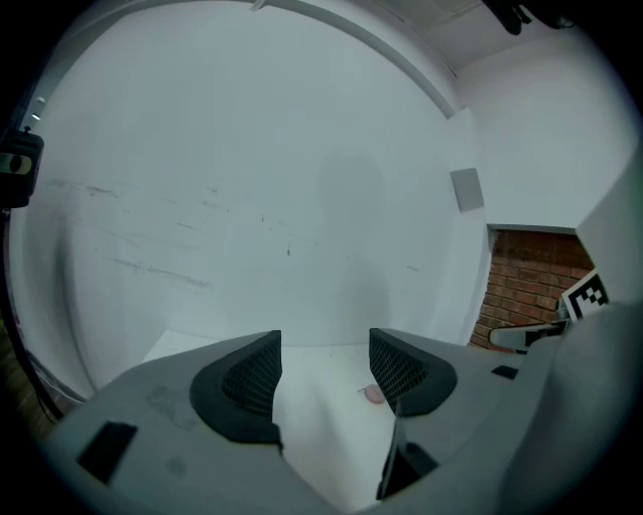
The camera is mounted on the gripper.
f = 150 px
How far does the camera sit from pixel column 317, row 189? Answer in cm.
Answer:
35cm
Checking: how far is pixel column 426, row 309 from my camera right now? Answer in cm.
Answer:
62cm
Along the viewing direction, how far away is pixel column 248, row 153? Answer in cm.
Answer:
28cm
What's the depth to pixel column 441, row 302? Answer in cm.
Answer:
67cm
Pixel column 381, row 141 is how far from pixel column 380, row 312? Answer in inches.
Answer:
23in
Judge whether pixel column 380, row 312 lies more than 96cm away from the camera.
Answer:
no
